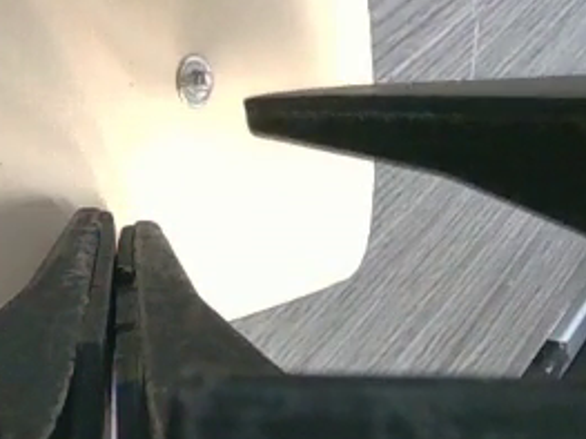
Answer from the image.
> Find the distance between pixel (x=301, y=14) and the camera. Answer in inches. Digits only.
7.3
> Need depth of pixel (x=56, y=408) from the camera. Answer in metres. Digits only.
0.073
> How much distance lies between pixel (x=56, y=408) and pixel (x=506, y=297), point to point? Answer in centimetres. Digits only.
24.7
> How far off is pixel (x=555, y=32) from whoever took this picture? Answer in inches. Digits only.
12.5
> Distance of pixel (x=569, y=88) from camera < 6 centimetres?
no
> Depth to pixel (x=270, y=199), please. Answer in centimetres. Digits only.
18.6
